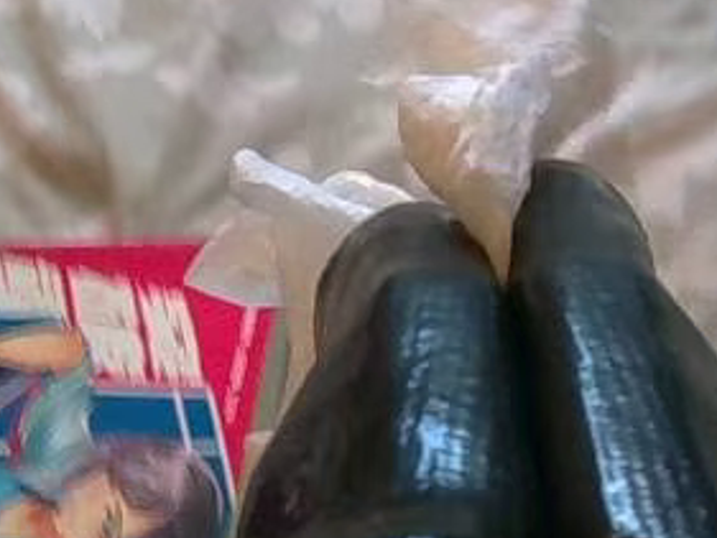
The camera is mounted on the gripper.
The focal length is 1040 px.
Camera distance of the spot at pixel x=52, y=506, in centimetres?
30.1

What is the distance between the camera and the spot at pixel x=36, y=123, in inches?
15.7

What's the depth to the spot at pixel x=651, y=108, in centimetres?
34.2

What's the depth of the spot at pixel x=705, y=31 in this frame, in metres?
0.354

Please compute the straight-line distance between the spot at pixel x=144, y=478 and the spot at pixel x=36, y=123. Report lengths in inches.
6.4

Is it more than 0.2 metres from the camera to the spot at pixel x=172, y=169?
Yes

